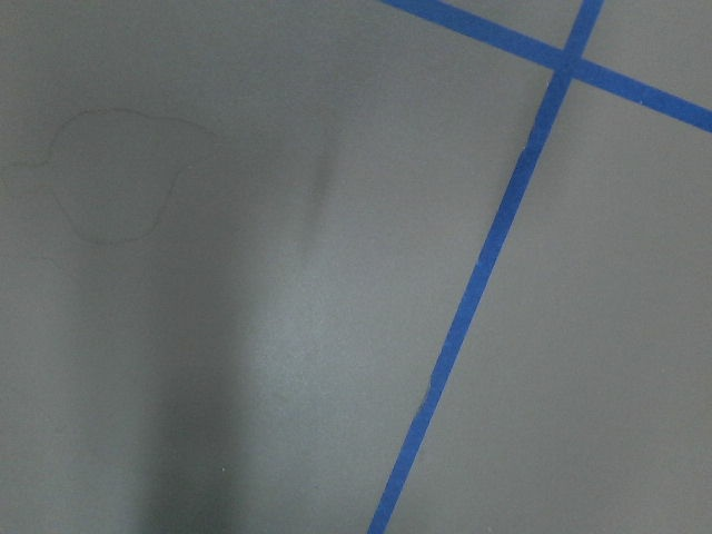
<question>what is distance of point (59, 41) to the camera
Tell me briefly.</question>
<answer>The distance from the camera to point (59, 41) is 24.2 centimeters.</answer>
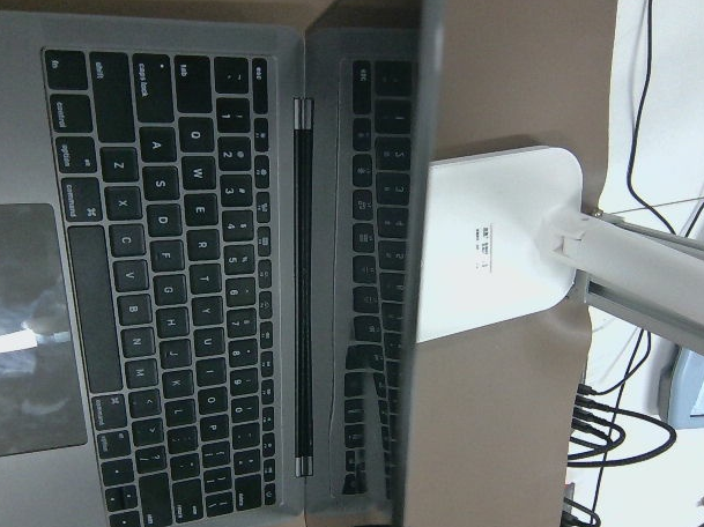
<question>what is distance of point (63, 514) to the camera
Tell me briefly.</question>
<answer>The distance from the camera to point (63, 514) is 31.0 centimeters.</answer>
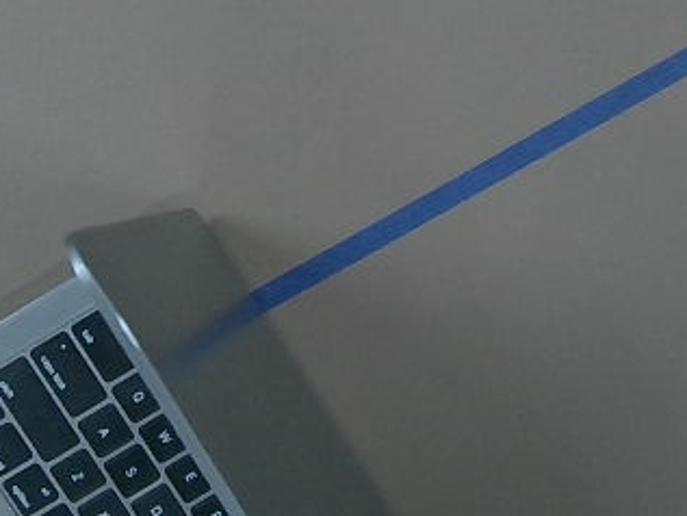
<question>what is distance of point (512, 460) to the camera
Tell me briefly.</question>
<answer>The distance from the camera to point (512, 460) is 41.7 centimeters.</answer>
